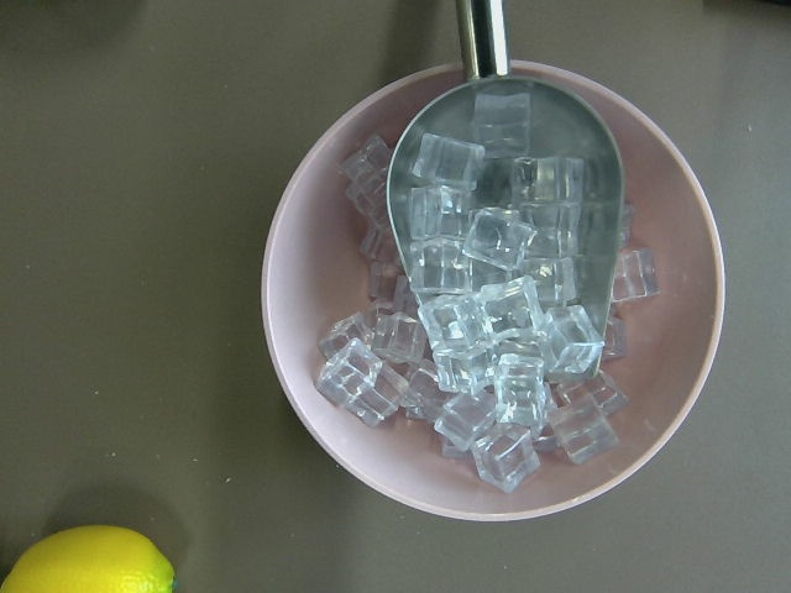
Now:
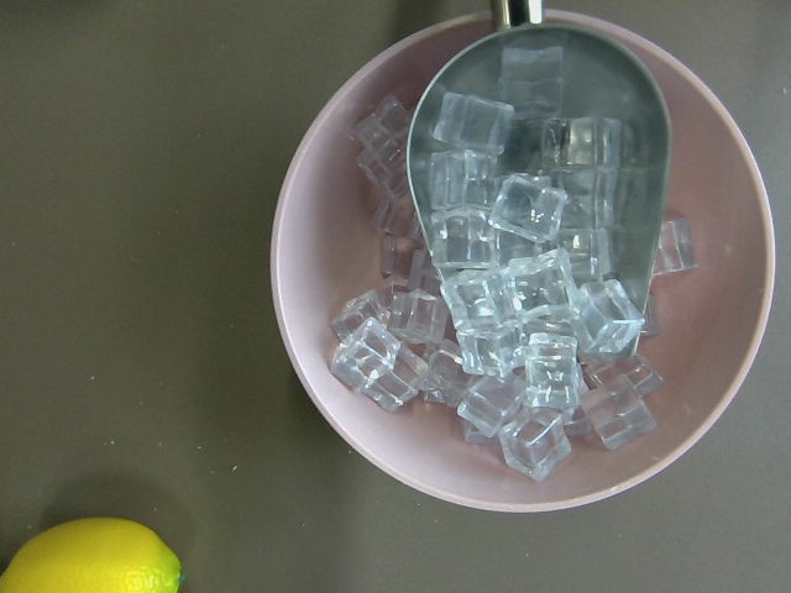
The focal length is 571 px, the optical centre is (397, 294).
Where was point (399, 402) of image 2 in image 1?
[381, 417]
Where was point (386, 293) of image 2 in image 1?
[371, 315]
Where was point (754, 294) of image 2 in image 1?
[707, 320]
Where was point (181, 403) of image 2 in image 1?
[178, 417]
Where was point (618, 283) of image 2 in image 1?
[582, 308]
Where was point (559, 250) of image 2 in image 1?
[525, 277]
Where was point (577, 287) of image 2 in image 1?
[543, 311]
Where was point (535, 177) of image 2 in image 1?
[506, 210]
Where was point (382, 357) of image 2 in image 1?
[364, 375]
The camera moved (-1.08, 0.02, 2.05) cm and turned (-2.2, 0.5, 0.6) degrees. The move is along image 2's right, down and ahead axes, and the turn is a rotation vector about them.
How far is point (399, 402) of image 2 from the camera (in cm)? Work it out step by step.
Match in image 1: (381, 417)
Lens distortion: small
Corrected for the turn = (381, 417) rotated by (2.2, -0.5, -0.6) degrees = (377, 394)
Shift in x = 377 − 399 = -22 px
Pixels from centre = 377 − 397 = -20 px
Depth = (focal length × move right − pixels from centre × move ahead) / shift = (571 × (-1.08) − (-20) × 2.05) / (-22) = (-616.68 − (-41)) / (-22) = -575.68 / (-22) = 26.2 cm
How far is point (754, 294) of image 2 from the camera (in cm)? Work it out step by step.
Match in image 1: (707, 320)
Lens distortion: small
Corrected for the turn = (707, 320) rotated by (2.2, -0.5, -0.6) degrees = (700, 295)
Shift in x = 700 − 754 = -54 px
Pixels from centre = 700 − 397 = 303 px
Depth = (focal length × move right − pixels from centre × move ahead) / shift = (571 × (-1.08) − 303 × 2.05) / (-54) = (-616.68 − 621.15) / (-54) = -1237.83 / (-54) = 22.9 cm
